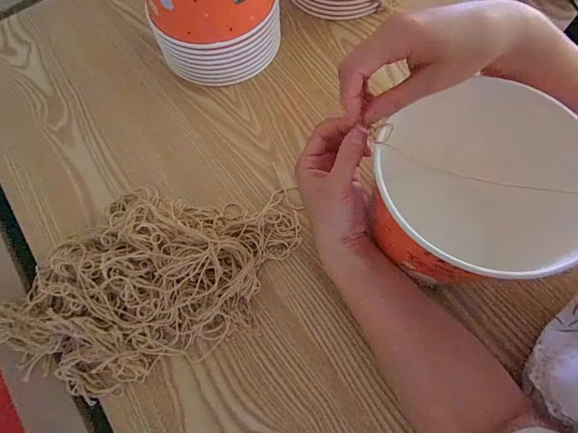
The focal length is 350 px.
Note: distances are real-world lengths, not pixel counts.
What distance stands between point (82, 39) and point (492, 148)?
0.56m

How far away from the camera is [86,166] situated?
1.358ft

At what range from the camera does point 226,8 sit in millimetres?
371

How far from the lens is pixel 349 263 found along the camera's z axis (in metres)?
0.31

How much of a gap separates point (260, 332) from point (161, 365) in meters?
0.10

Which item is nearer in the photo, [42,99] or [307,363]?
[307,363]

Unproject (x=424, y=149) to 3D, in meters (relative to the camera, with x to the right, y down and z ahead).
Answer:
(0.151, -0.075, 0.392)

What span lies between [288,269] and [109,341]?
0.589 ft

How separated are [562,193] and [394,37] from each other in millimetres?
244

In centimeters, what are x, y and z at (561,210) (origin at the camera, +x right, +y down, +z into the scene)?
(26.7, -0.6, 35.1)

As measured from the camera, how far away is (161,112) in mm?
447

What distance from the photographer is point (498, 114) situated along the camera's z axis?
36.2 centimetres

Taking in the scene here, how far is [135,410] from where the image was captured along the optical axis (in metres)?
0.32

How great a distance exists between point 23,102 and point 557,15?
73.2 cm

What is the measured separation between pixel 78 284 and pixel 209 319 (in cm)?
12.8

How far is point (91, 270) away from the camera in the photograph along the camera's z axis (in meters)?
0.32

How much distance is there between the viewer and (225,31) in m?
0.39

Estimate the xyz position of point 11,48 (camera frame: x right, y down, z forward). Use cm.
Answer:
(-40.2, -24.3, 49.2)

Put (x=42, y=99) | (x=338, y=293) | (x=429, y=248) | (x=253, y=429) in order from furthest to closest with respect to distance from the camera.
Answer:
(x=42, y=99), (x=338, y=293), (x=253, y=429), (x=429, y=248)

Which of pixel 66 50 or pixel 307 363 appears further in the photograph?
pixel 66 50

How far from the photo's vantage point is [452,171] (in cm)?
38.9

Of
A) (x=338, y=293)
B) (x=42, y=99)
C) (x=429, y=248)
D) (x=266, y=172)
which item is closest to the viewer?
(x=429, y=248)

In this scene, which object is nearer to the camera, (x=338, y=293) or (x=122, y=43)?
(x=338, y=293)
